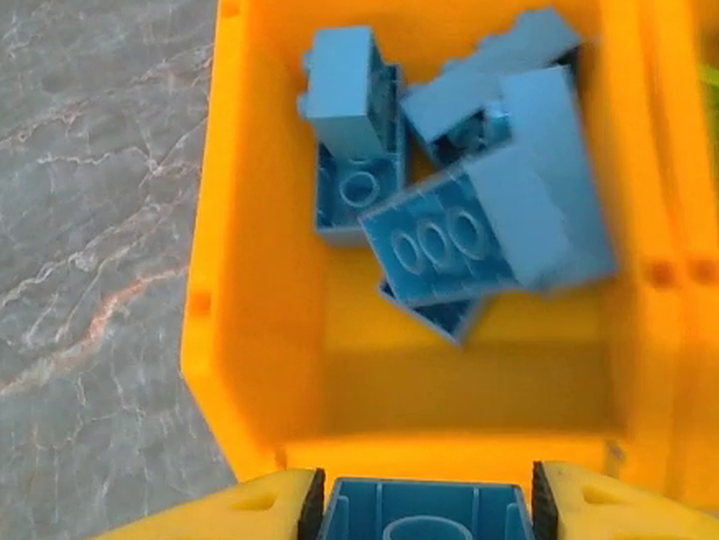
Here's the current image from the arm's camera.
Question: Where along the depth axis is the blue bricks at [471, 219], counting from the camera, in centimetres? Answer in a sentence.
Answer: It's 17.8 centimeters away.

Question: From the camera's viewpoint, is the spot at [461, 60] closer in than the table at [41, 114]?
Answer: yes

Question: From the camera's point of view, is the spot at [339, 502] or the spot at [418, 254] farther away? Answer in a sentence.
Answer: I think the spot at [418, 254].

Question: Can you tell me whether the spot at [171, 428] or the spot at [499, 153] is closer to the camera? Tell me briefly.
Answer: The spot at [499, 153].

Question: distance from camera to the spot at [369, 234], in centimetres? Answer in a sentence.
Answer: That's 19.7 centimeters.

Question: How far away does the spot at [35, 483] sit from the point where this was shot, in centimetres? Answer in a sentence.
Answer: That's 25.7 centimeters.

